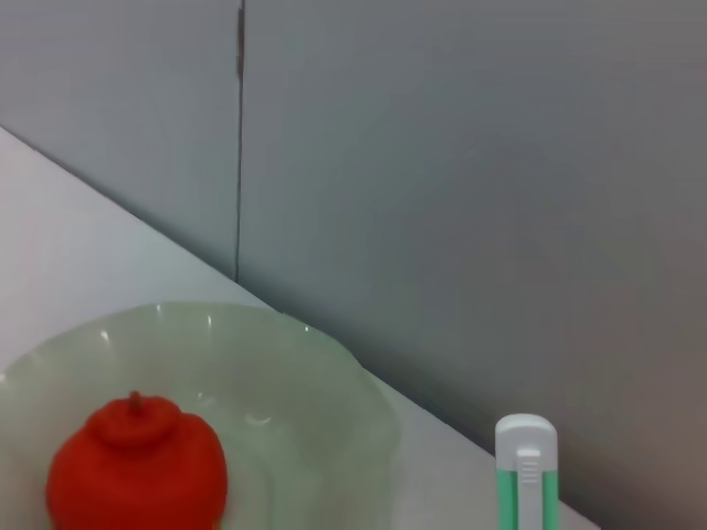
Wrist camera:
Input: Say whether the fruit plate at (x=333, y=410) is located less than 20 centimeters from the camera that shot this. Answer yes or no.
Output: no
Input: If you stretched a string from the surface at (x=315, y=487) straight to the fruit plate at (x=333, y=410), how long would it be?
Output: 4.4 centimeters
Input: Estimate the camera's range to the surface at (x=422, y=261).
Output: 42.7 centimeters
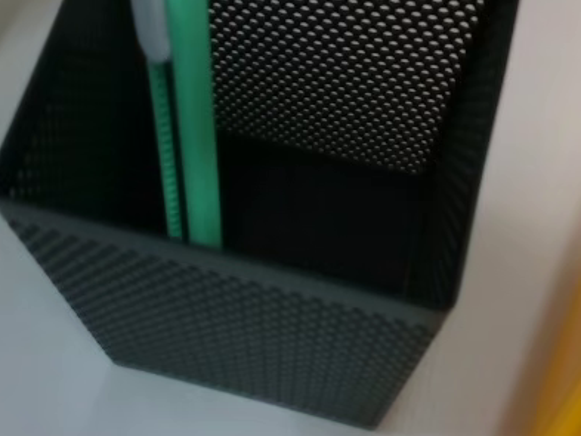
Input: Say whether the surface at (x=133, y=432) is located less than 10 centimeters from the camera that shot this. Answer yes or no.
Output: no
Input: If you stretched a string from the pen holder at (x=225, y=311) straight to the surface at (x=359, y=402), how long would it be?
Output: 5.5 centimeters
Input: Estimate the camera's range to the surface at (x=355, y=318).
Output: 14.1 centimeters
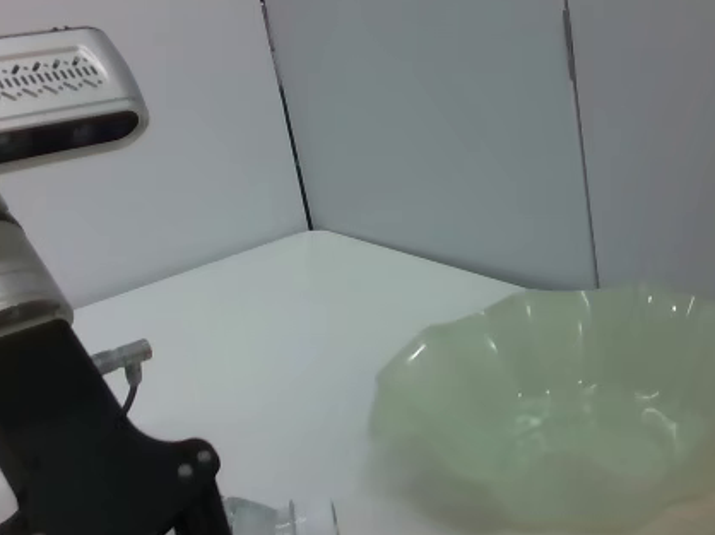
Input: Say whether the fruit plate at (x=590, y=402) is located less than 120 centimeters from the camera that shot this. Answer yes or no.
Output: yes
Input: If you stretched a string from the fruit plate at (x=590, y=402) straight to the surface at (x=655, y=134), how long would it be?
Output: 18.2 centimeters
Input: Estimate the camera's range to the surface at (x=259, y=77).
Output: 101.1 centimeters
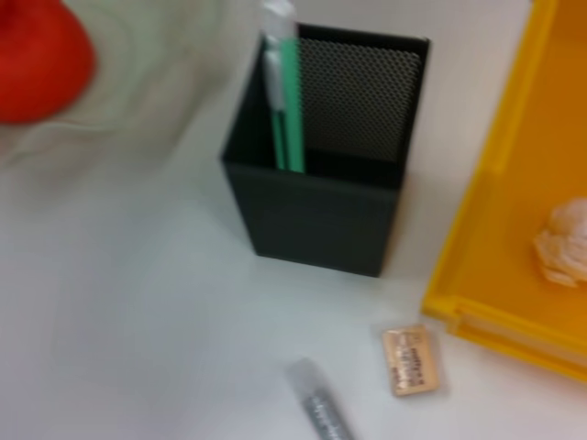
Input: Say whether the surface at (x=335, y=174) is located less than 23 centimeters from the camera that shot this. Answer yes or no.
Output: no
Input: If you stretched a string from the eraser at (x=410, y=358) straight to the surface at (x=335, y=174), how long would it be?
Output: 11.2 centimeters
Input: Estimate the camera's range to the surface at (x=489, y=238).
Output: 30.5 centimeters
